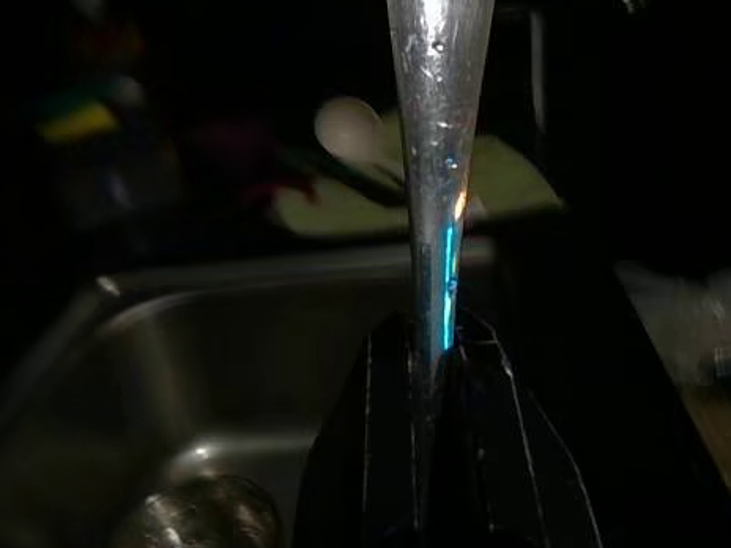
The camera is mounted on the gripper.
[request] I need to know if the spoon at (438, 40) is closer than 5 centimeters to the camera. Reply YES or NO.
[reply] NO
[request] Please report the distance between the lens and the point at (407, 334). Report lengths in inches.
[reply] 3.7 inches
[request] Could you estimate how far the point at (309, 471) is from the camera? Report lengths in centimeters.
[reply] 7.6 centimeters
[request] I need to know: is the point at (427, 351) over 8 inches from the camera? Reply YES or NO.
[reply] NO
